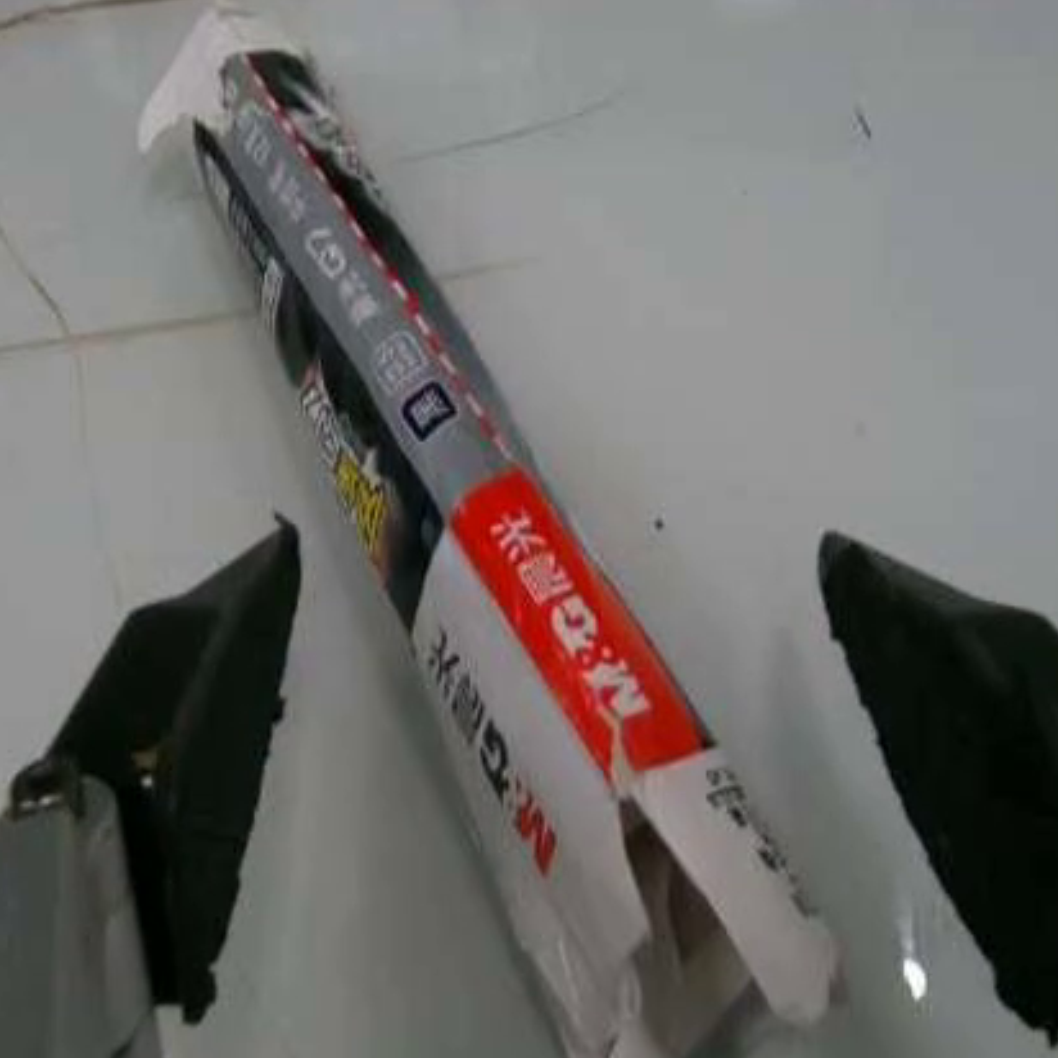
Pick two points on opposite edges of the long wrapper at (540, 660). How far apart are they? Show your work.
Actual span ≈ 18.8 cm
Edge pixels: (241, 12), (711, 1028)
Apparent span = √((711 - 241)² + (1028 - 12)²) = 1119 px
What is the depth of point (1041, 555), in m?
0.139
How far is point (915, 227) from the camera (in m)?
0.179
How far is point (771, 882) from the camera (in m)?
0.093
